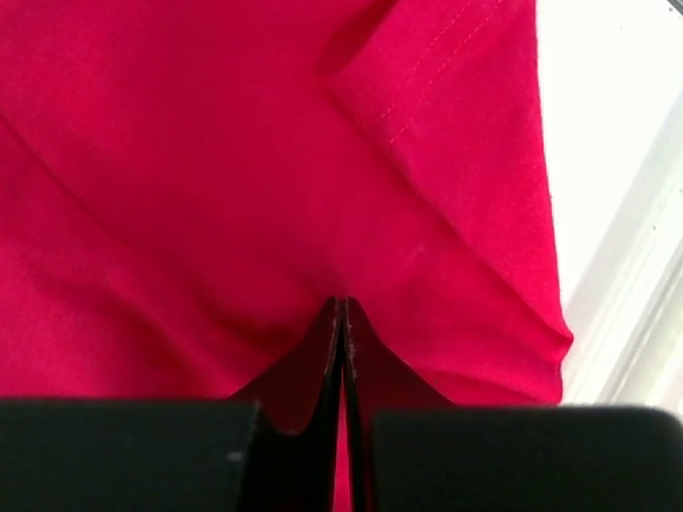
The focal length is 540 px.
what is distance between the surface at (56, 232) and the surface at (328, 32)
8.4 cm

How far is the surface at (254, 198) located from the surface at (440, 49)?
6.6 cm

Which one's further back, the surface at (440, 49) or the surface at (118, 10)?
the surface at (440, 49)

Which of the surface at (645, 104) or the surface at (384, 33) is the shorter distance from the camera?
the surface at (384, 33)

